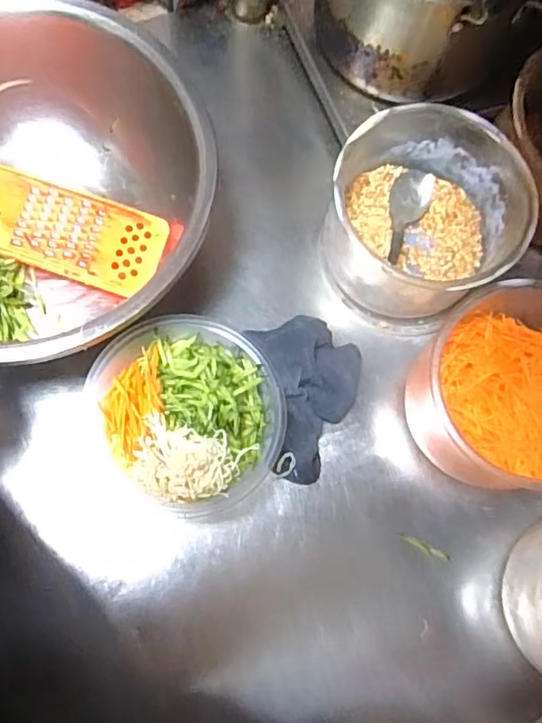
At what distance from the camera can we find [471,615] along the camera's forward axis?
1.644 feet

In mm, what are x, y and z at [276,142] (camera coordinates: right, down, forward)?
(0, -238, 670)

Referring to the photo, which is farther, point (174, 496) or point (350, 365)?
point (350, 365)

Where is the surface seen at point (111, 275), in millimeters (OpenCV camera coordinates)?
(-158, -78, 542)

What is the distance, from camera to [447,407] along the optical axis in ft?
1.714

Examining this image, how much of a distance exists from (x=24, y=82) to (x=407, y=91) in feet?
1.238

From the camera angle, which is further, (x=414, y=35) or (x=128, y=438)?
(x=414, y=35)

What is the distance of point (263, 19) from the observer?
2.299ft

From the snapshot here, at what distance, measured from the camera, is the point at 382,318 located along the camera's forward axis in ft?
1.946

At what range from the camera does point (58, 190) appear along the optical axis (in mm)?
550

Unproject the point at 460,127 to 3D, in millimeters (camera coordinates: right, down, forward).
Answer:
(167, -206, 566)

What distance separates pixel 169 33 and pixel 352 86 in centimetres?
22.7

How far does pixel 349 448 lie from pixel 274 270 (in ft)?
0.658

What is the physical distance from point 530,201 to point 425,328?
0.138 m

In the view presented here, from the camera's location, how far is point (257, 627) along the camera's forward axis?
474 mm

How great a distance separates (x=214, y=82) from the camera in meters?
0.687

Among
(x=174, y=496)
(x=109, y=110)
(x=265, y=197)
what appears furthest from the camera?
(x=265, y=197)

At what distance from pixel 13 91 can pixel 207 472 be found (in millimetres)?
426

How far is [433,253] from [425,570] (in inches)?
12.38

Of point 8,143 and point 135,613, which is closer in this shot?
point 135,613

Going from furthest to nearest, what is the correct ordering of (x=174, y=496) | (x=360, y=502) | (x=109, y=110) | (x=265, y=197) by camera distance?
(x=265, y=197)
(x=109, y=110)
(x=360, y=502)
(x=174, y=496)

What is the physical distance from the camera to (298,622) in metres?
0.480

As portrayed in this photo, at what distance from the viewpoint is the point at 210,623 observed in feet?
1.545
